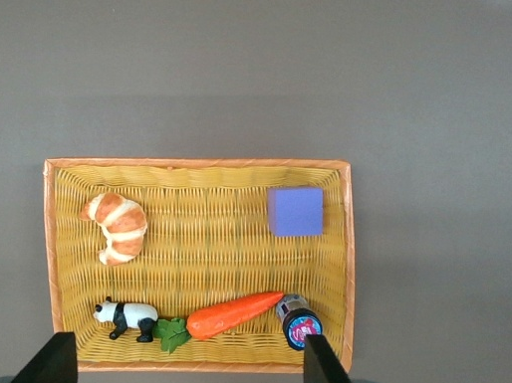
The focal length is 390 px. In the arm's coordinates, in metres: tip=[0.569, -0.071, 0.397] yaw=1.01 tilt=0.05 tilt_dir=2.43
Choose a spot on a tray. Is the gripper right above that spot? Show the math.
Tray: at (201, 247)
Where the gripper would land: (206, 242)
Offset right in the picture ≈ -0.006 m
Offset up in the picture ≈ -0.007 m
Picture right, in the arm's axes = (cos(yaw), sin(yaw)) = (cos(1.01), sin(1.01)) = (0.532, 0.847)
Picture up, in the arm's axes = (-sin(yaw), cos(yaw)) = (-0.847, 0.532)
Move = offset right × picture right + offset up × picture up = -0.006 × (0.532, 0.847) + (-0.007) × (-0.847, 0.532) = (0.003, -0.009) m
New position = tip + move = (0.569, -0.071) + (0.003, -0.009) = (0.572, -0.080) m
Length of the move = √(0.003² + (-0.009)²) = 0.009 m
Lined up (within 0.02 m)? 0.009 < 0.02, so yes
